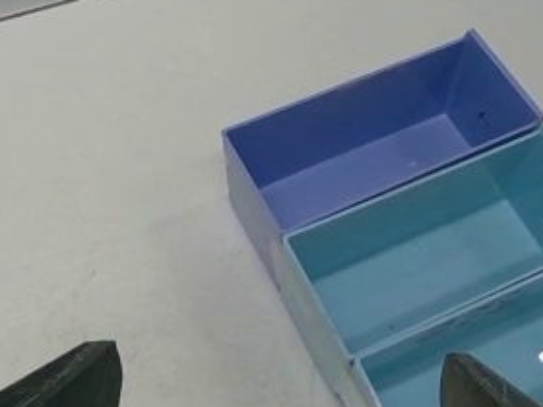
[request] How far is the spot at (22, 214) from the spot at (272, 10)? (Unit: mm)
[reply] 230 mm
[request] Depth to the spot at (255, 270), please. (Unit: mm)
[reply] 460 mm
[request] What is the distance between the camera and the spot at (287, 194)? (Unit: mm)
[reply] 482 mm
[request] What is the direct line distance between the spot at (148, 194) and the spot at (255, 270)? (Unit: mm)
[reply] 85 mm
[request] How much distance separates the camera from the spot at (22, 214)? (Unit: mm)
[reply] 477 mm
